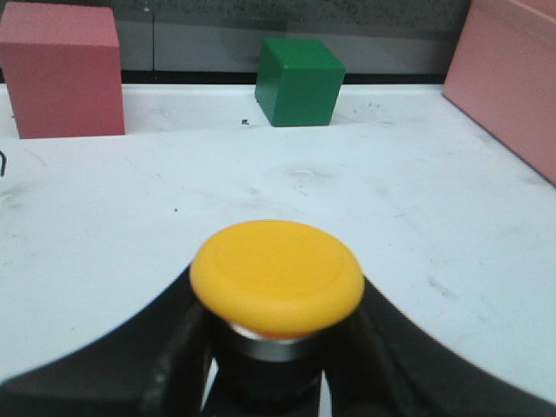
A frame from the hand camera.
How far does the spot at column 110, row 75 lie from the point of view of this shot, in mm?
247
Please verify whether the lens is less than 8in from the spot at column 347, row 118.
no
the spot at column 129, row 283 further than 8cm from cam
yes
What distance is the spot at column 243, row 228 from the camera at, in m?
0.11
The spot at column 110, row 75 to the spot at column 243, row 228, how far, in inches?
7
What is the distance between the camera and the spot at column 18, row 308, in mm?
172
